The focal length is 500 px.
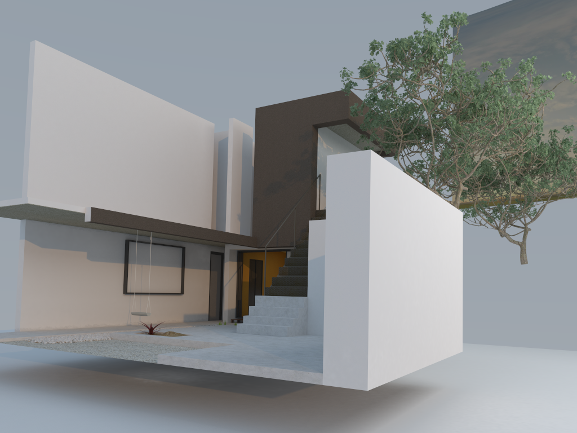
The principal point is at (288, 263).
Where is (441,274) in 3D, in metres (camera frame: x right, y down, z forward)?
(2.23, 0.16, 7.24)

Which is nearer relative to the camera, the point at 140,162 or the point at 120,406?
the point at 120,406

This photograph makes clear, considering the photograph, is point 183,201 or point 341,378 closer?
point 341,378

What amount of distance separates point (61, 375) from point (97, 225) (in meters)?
3.22

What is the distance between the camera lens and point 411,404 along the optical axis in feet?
23.5

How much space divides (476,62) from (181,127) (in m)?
15.3

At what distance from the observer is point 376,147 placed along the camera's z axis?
48.6 ft

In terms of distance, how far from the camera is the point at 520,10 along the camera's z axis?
21.2 metres

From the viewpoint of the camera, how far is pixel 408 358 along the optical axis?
5890 mm

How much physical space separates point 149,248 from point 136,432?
7594 millimetres

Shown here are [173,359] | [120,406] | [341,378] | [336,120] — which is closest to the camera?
[341,378]

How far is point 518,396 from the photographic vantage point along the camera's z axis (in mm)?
7954

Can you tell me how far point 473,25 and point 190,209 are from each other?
16929 mm

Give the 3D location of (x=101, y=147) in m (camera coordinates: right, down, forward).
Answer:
(-4.24, -2.63, 11.29)

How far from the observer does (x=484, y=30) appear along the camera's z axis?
22.2m

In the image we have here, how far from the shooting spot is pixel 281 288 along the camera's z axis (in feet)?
33.8

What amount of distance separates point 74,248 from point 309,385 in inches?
234

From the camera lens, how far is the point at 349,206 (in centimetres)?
501

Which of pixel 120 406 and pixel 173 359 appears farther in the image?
pixel 120 406

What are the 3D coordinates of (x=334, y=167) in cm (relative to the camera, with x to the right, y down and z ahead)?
(47, -99, 513)

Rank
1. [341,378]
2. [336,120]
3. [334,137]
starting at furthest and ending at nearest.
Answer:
[334,137], [336,120], [341,378]

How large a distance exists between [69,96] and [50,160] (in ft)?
4.97

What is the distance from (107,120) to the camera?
37.5ft
